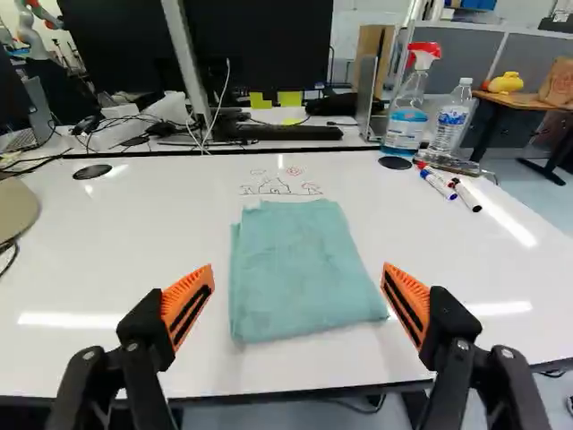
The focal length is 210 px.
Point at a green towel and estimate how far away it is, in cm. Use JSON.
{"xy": [295, 270], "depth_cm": 29.8}
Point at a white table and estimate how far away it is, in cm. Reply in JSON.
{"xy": [117, 251], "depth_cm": 33.6}
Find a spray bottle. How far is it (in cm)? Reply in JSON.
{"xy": [408, 112], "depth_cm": 57.6}
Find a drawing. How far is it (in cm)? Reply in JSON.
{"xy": [278, 185], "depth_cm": 50.8}
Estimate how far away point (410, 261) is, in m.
0.324
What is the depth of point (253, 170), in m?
0.573
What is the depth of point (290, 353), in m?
0.219
